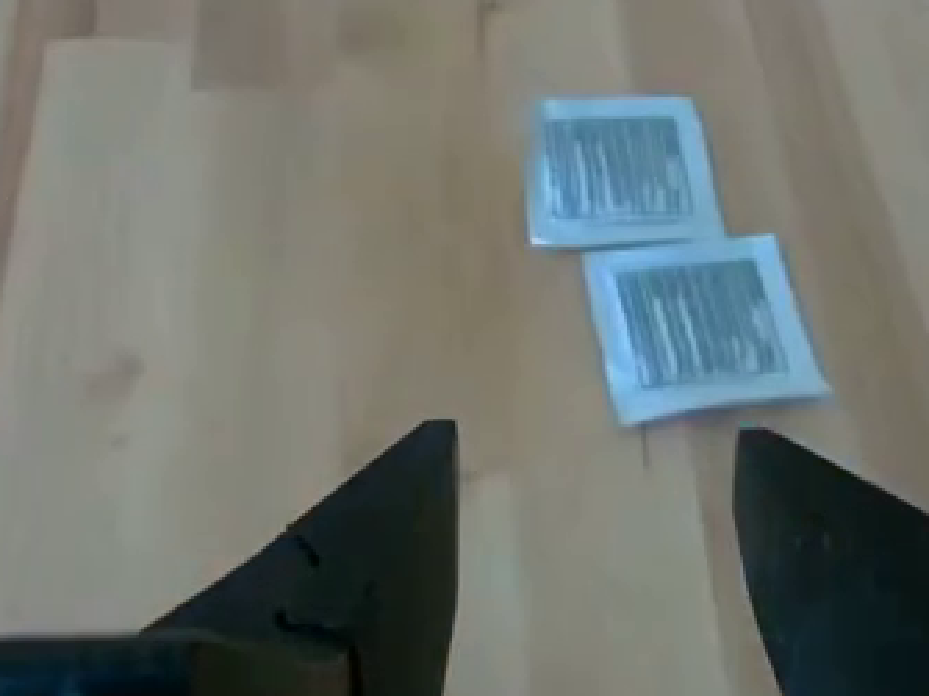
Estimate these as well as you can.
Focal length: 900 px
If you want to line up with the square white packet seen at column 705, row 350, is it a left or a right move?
Right
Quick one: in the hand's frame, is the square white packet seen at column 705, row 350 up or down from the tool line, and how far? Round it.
Down 4 centimetres
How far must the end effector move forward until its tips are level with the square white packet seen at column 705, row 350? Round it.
13 centimetres
